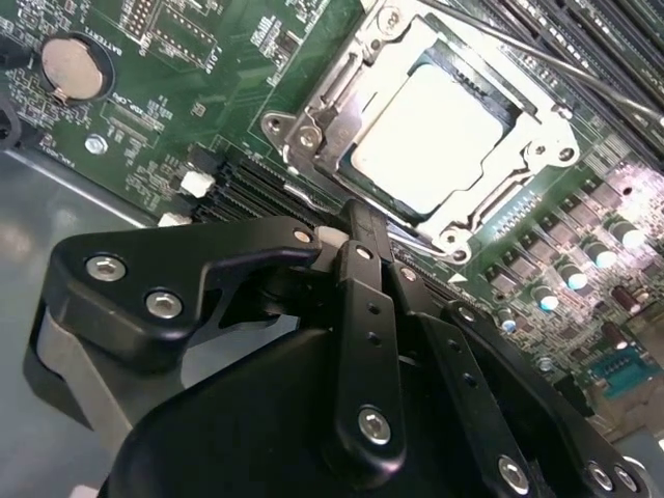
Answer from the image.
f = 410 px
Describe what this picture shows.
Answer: A black robotic hand or gripper reaches over a green computer circuit board with a processor held in a metal frame.
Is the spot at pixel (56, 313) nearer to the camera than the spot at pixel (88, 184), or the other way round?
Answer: The spot at pixel (56, 313)
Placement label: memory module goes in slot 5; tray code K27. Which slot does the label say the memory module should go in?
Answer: Slot 5
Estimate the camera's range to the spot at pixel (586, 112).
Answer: Approx. 14.7 cm
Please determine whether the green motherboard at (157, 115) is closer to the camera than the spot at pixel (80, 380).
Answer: Nope
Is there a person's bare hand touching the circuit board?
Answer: No, no bare hand is visible.
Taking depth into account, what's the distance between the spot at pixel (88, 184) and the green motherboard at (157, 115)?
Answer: Approx. 4.3 cm
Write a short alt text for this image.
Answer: Black mechanical gripper above a computer motherboard.
